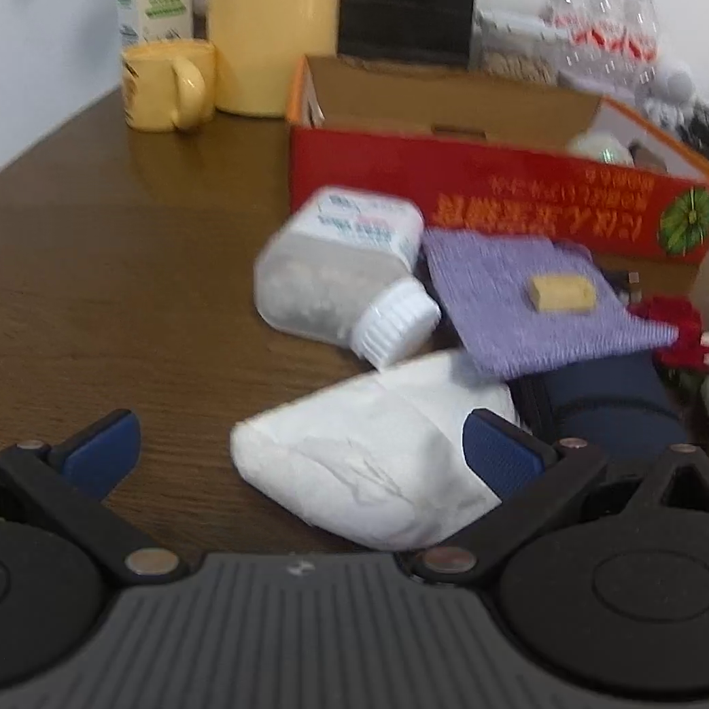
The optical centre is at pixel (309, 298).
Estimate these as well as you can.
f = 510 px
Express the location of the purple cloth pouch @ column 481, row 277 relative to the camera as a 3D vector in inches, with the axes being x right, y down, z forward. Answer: (3.7, -0.2, 10.1)
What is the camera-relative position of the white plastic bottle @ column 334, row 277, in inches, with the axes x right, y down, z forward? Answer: (0.5, -0.2, 8.4)
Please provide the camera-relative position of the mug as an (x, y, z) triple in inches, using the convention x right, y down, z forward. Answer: (-4.9, -7.7, 17.1)
